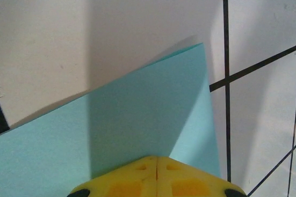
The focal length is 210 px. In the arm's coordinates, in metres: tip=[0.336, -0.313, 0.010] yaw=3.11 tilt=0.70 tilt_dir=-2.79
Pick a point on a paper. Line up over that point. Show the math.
Paper: pixel (137, 115)
Going straight down, the gripper lands at: (154, 165)
Offset right in the image ≈ -0.009 m
Offset up in the image ≈ 0.026 m
Image right, in the arm's axes = (cos(yaw), sin(yaw)) = (cos(3.11), sin(3.11)) = (-1.000, 0.032)
Image up, in the arm's axes = (-sin(yaw), cos(yaw)) = (-0.032, -1.000)
Move = offset right × image right + offset up × image up = -0.009 × (-1.000, 0.032) + 0.026 × (-0.032, -1.000) = (0.008, -0.026) m
Goal = tip + move = (0.336, -0.313) + (0.008, -0.026) = (0.344, -0.339) m
Distance to move = √(0.008² + (-0.026)²) = 0.027 m
Lined up before the move (within 0.02 m)? 0.027 ≥ 0.02, so no
